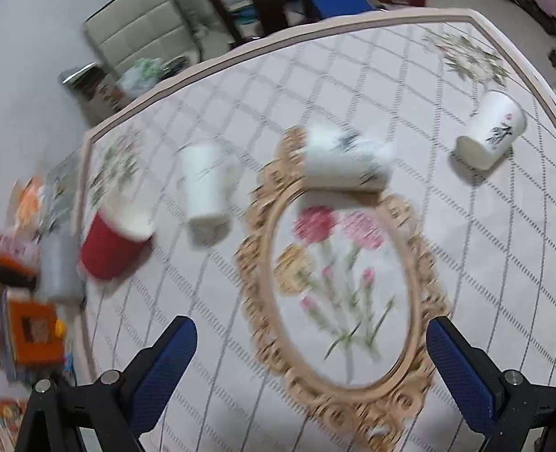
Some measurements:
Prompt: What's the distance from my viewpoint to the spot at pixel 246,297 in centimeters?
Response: 31.5 cm

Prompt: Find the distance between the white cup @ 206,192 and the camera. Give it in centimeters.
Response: 30.7 cm

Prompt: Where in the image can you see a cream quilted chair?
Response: This image doesn't seem to have a cream quilted chair in it.

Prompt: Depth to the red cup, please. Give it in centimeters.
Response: 31.6 cm

